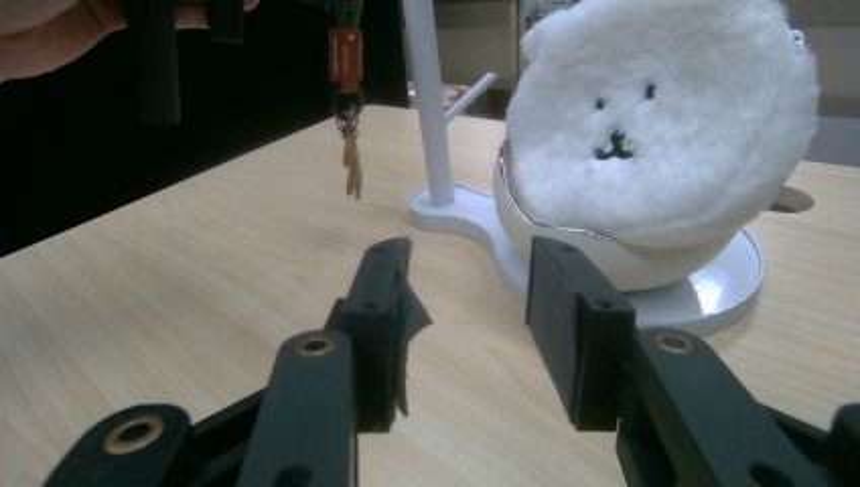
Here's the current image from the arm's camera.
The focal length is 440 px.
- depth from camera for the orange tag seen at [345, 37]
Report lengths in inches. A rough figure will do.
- About 11 in from the camera.
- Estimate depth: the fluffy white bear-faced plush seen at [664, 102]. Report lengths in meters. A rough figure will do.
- Approximately 0.19 m.
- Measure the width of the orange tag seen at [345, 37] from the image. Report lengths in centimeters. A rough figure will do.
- 2 cm wide.
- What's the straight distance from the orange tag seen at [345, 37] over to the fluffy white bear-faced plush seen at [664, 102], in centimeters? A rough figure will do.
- Approximately 19 cm.
